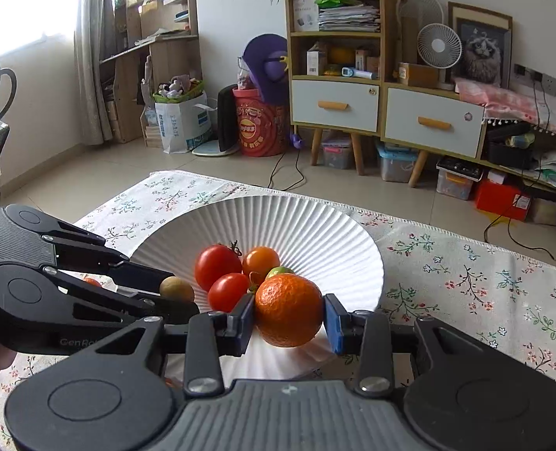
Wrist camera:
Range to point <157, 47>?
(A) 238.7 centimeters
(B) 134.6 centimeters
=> (B) 134.6 centimeters
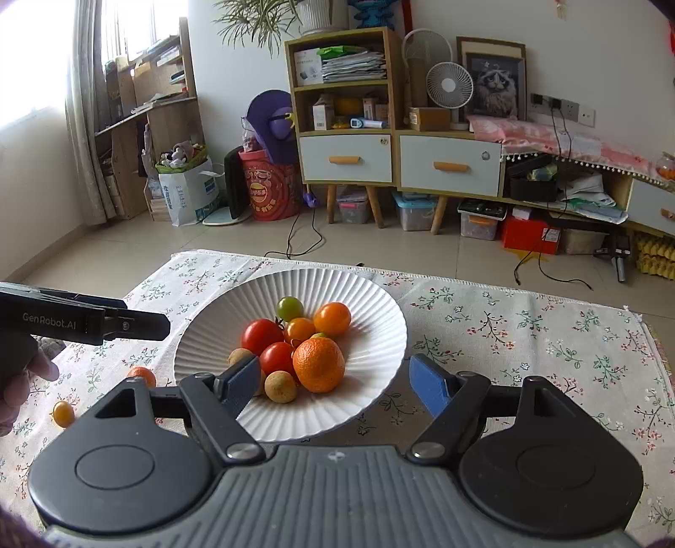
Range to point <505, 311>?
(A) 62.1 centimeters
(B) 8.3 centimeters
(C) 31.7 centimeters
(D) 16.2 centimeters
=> (C) 31.7 centimeters
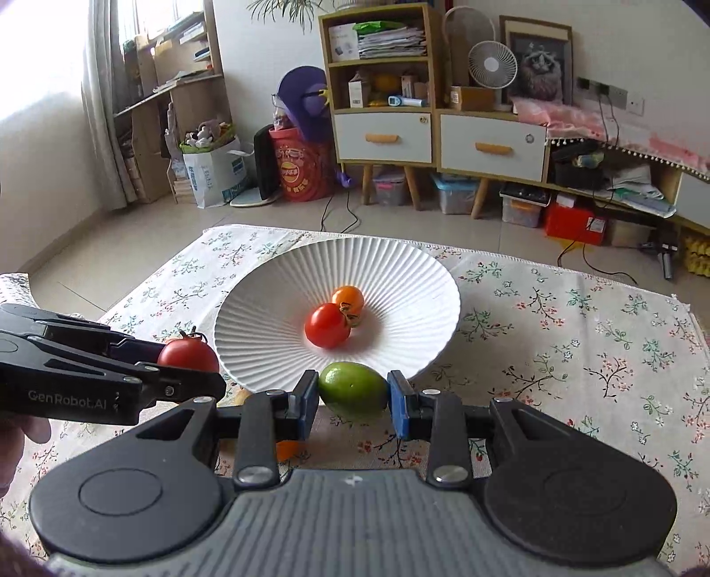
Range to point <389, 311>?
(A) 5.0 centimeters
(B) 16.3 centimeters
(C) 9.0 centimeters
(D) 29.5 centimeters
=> (D) 29.5 centimeters
